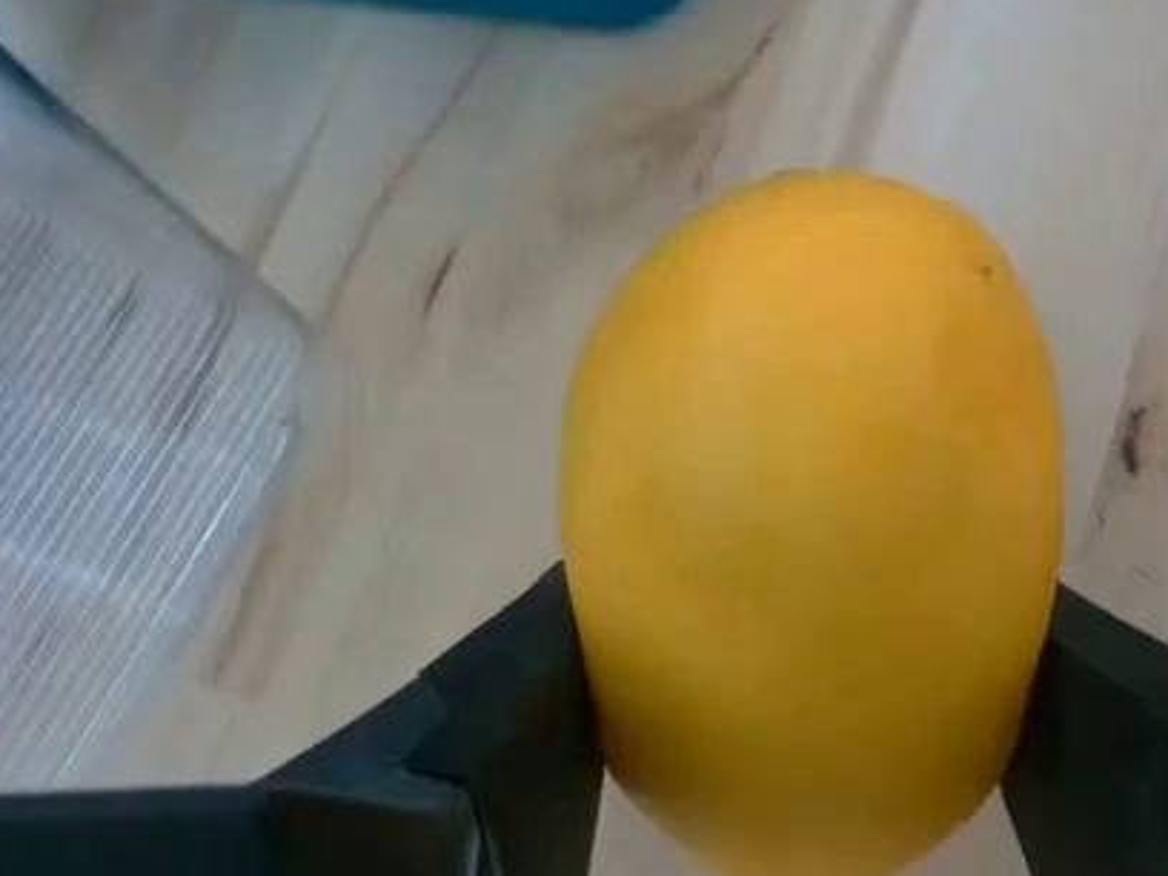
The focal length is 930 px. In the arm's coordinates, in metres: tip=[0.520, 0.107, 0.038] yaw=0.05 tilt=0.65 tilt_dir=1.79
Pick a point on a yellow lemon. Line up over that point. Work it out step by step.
Yellow lemon: at (817, 522)
Where the gripper would land: (793, 609)
Error right in the picture ≈ 0.003 m
Error up in the picture ≈ 0.002 m
Picture right, in the arm's axes = (cos(yaw), sin(yaw)) = (cos(0.05), sin(0.05)) = (0.999, 0.050)
Picture up, in the arm's axes = (-sin(yaw), cos(yaw)) = (-0.050, 0.999)
Move = error right × picture right + error up × picture up = 0.003 × (0.999, 0.050) + 0.002 × (-0.050, 0.999) = (0.003, 0.002) m
Target = tip + move = (0.520, 0.107) + (0.003, 0.002) = (0.523, 0.109) m
Distance to move = √(0.003² + 0.002²) = 0.004 m
Lined up already (within 0.02 m)? 0.004 < 0.02, so yes
